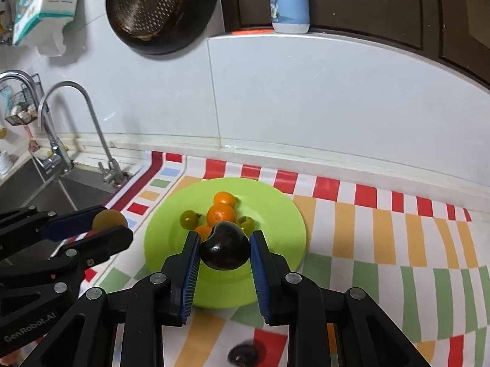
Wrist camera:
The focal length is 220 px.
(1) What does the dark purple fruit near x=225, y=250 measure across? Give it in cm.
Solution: about 2.8 cm
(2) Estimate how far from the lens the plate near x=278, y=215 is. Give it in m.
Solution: about 0.299 m
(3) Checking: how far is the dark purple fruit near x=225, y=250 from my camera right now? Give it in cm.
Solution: about 11.1 cm
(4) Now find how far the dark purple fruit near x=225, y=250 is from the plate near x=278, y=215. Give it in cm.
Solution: about 20.3 cm
